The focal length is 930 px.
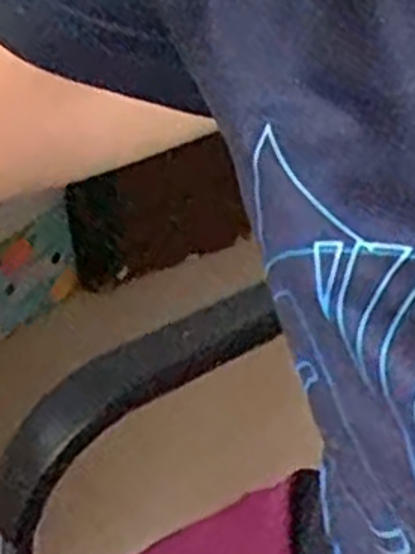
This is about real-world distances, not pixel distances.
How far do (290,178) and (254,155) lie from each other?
0.013 meters

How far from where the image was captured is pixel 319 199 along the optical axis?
246 mm

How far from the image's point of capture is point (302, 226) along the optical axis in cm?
24.9

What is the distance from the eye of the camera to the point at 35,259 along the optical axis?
1453 millimetres

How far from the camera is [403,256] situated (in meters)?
0.238

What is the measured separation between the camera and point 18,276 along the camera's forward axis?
4.687ft

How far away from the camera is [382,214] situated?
9.51 inches

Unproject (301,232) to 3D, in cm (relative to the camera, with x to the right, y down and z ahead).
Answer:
(2.5, -1.2, 24.9)

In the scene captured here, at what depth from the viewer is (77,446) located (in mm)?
463

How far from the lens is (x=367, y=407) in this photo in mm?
247

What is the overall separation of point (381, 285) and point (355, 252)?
1.0 centimetres

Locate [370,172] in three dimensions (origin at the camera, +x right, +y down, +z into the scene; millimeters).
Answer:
(42, -27, 244)

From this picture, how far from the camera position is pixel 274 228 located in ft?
0.839

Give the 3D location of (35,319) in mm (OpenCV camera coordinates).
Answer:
(-280, 70, 1511)
